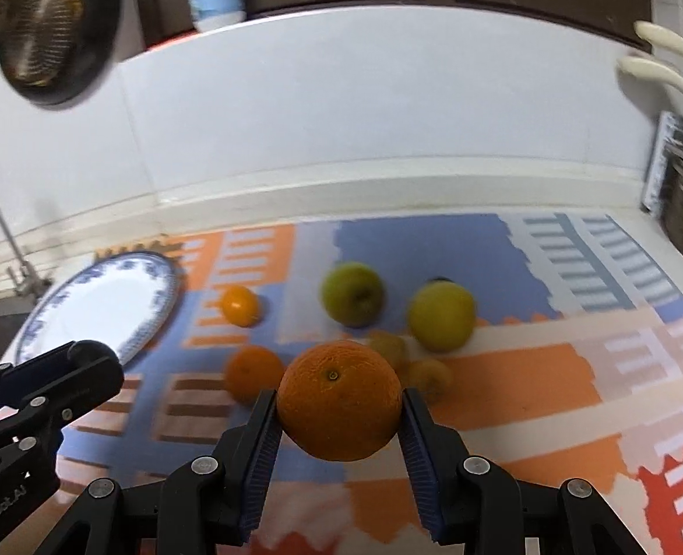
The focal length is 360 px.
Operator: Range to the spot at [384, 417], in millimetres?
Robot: 96 millimetres
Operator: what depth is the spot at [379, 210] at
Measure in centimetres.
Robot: 42.8 centimetres
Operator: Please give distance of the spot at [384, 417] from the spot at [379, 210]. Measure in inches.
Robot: 14.0 inches
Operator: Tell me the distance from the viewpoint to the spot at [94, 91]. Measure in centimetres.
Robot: 32.6 centimetres
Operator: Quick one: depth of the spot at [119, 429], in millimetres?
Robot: 211 millimetres
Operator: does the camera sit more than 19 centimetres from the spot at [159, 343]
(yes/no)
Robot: yes
